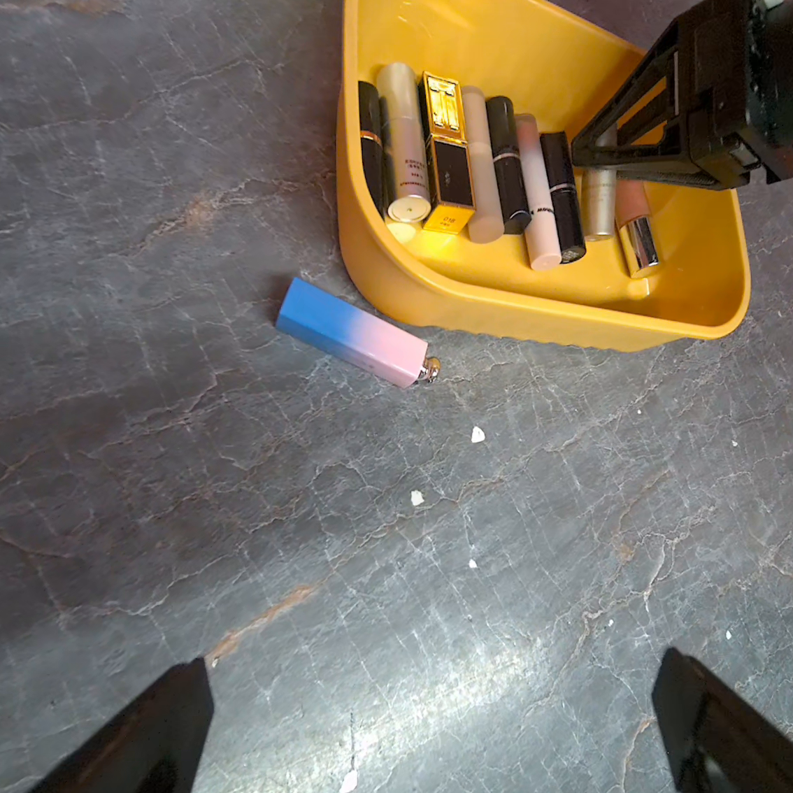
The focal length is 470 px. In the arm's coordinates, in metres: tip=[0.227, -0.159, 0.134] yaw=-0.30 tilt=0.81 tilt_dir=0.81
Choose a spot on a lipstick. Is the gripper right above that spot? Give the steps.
Lipstick: pixel (515, 211)
Going straight down, the gripper lands at: (311, 606)
Error right in the picture ≈ 0.101 m
Error up in the picture ≈ 0.199 m
Picture right, in the arm's axes = (cos(yaw), sin(yaw)) = (cos(-0.30), sin(-0.30)) = (0.955, -0.296)
Picture up, in the arm's axes = (-sin(yaw), cos(yaw)) = (0.296, 0.955)
Move = error right * picture right + error up * picture up = 0.101 * (0.955, -0.296) + 0.199 * (0.296, 0.955) = (0.155, 0.160) m
New position = tip + move = (0.227, -0.159) + (0.155, 0.160) = (0.382, 0.001) m
Distance to move = sqrt(0.155^2 + 0.160^2) = 0.223 m
Lined up (within 0.02 m)? 0.223 >= 0.02, so no
